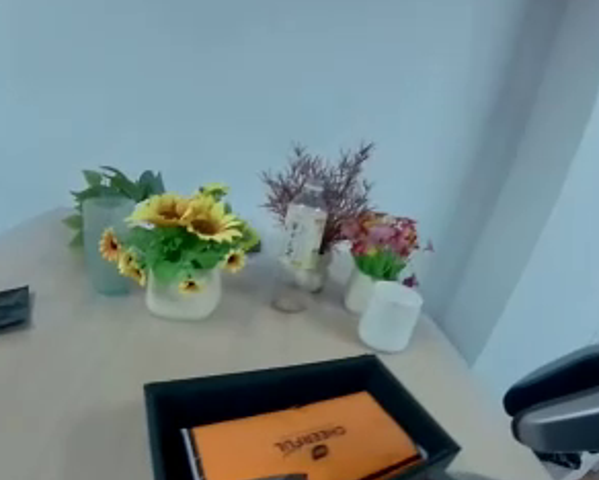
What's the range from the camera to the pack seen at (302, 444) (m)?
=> Close to 0.176 meters.
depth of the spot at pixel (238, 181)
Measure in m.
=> Roughly 0.932 meters from the viewpoint.
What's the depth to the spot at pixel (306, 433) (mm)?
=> That's 185 millimeters.
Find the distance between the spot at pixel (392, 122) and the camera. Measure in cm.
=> I'd estimate 90.3 centimeters.
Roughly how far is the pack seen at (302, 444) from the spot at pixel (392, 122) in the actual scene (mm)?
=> They're about 916 millimeters apart.
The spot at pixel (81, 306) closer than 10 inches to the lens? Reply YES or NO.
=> NO
